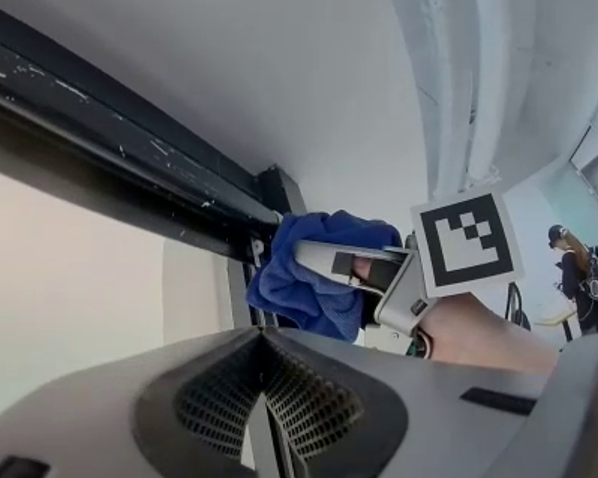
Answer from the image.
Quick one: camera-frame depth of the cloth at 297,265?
Close to 232 millimeters.
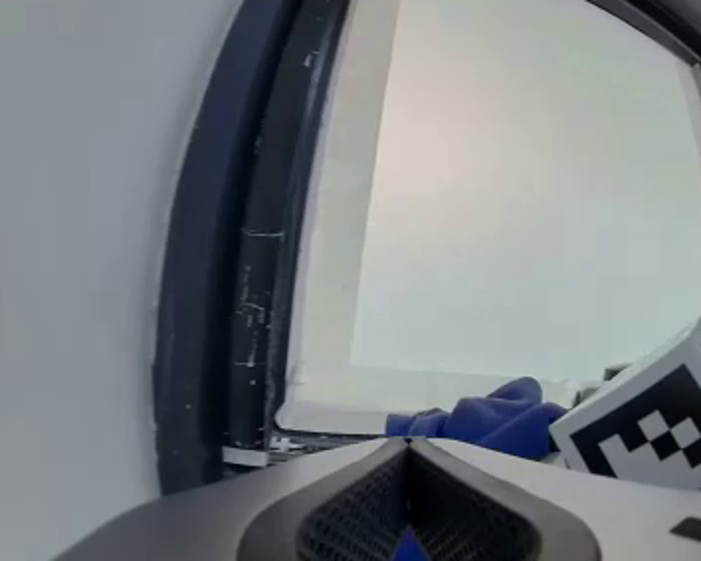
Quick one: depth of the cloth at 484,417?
Close to 170 millimeters.
